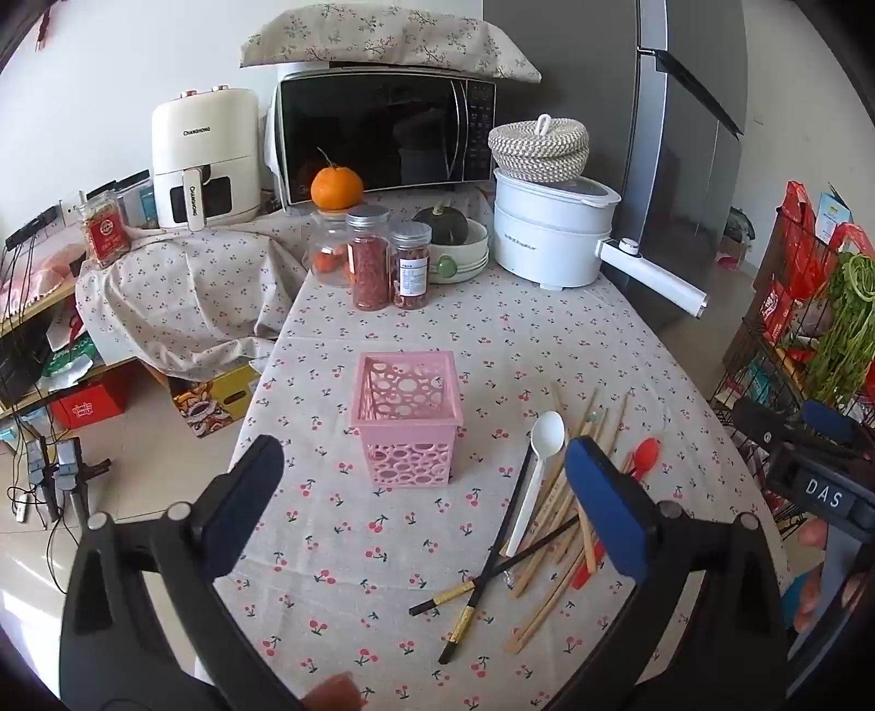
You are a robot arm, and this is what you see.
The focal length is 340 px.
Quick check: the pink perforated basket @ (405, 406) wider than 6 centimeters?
yes
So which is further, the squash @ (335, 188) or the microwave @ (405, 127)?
microwave
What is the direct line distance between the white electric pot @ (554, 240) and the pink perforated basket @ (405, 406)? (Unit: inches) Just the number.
14.3
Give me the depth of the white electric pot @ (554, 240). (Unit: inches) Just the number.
19.2
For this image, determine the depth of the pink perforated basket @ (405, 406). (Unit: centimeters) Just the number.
30.4
